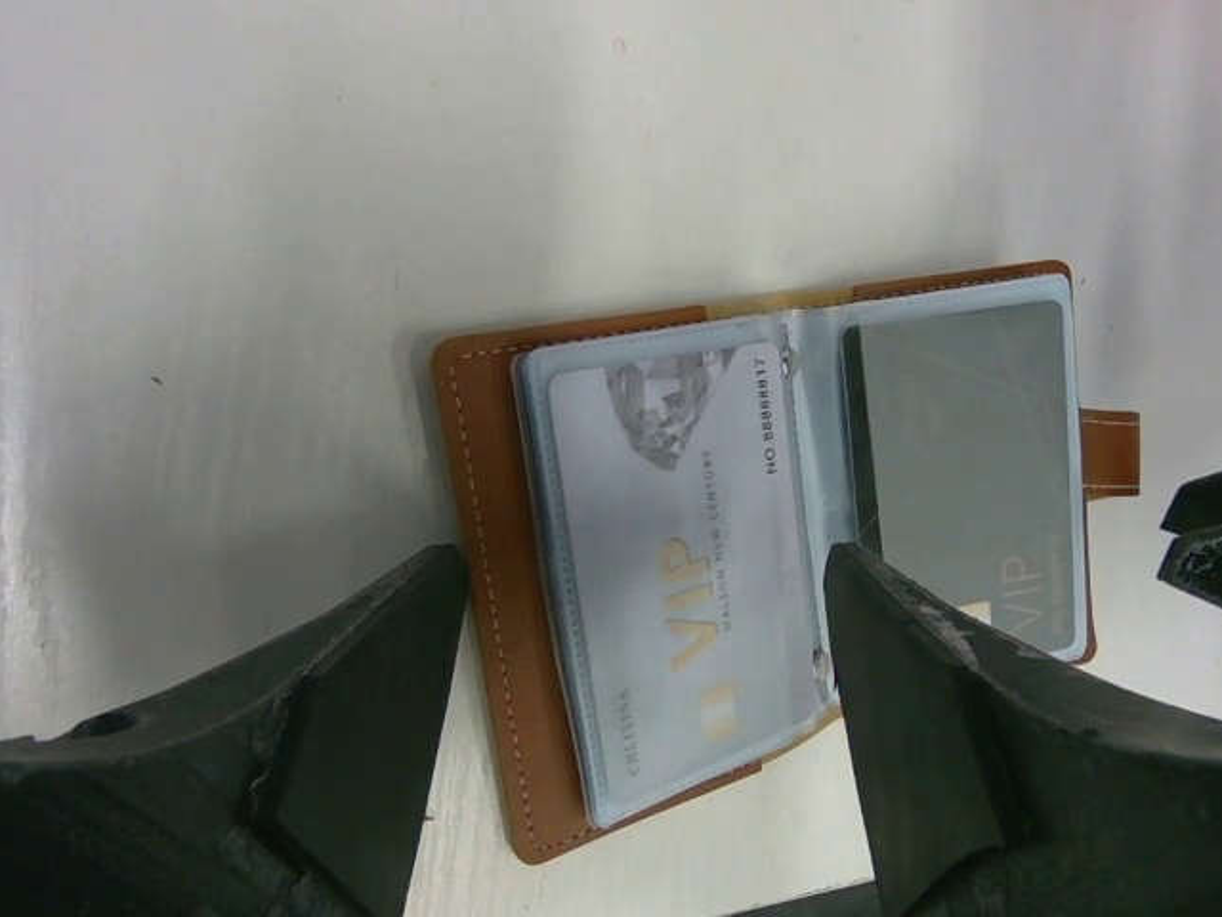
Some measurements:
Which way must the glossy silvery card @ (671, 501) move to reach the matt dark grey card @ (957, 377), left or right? right
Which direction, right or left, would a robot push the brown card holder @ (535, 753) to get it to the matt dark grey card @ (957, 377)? right
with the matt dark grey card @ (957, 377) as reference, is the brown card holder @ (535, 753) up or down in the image down
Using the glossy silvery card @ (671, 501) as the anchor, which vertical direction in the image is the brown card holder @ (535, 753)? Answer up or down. down
